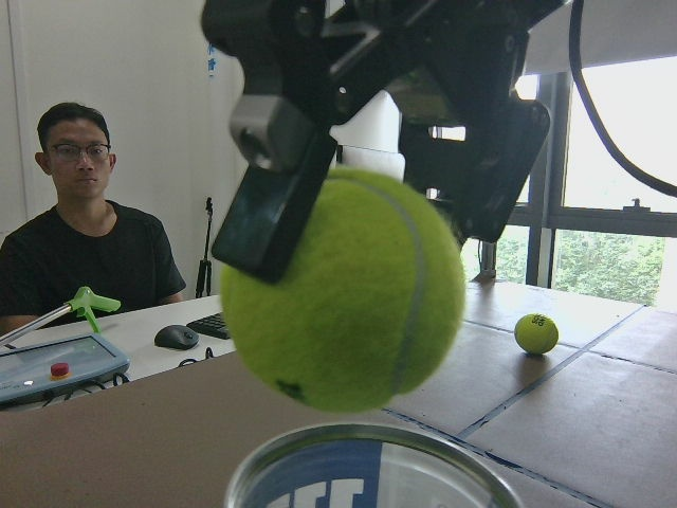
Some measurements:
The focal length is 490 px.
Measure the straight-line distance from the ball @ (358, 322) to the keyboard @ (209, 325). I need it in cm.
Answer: 114.0
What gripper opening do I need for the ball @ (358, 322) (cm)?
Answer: 7.2
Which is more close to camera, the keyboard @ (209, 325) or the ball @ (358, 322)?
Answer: ball
